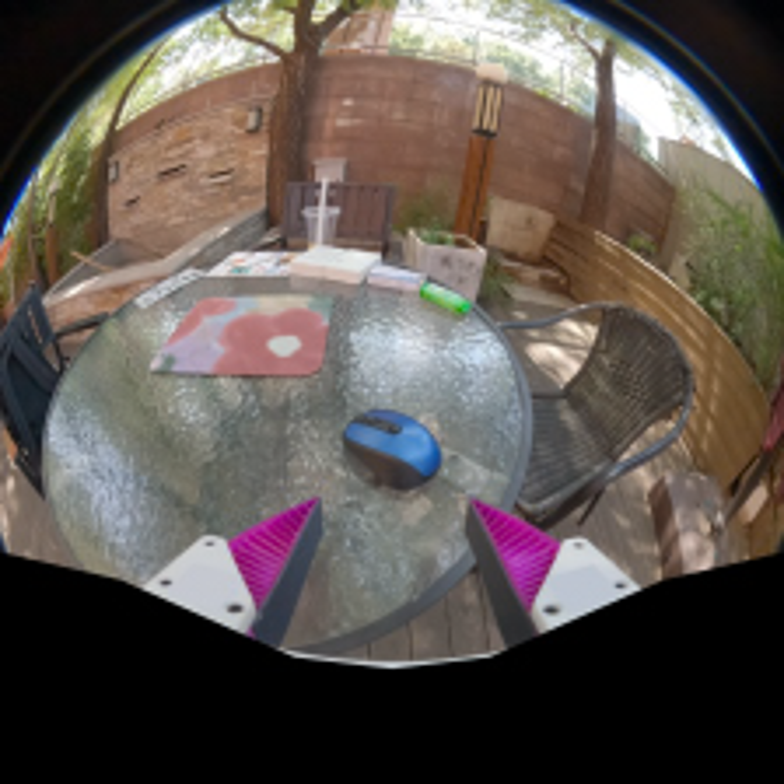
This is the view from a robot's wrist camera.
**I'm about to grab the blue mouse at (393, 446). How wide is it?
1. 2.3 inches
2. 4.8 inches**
1

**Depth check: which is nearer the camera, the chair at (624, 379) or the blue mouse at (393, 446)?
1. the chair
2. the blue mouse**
2

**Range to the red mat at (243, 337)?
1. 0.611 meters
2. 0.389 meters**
2

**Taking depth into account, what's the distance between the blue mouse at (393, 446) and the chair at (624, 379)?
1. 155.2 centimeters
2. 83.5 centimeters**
2

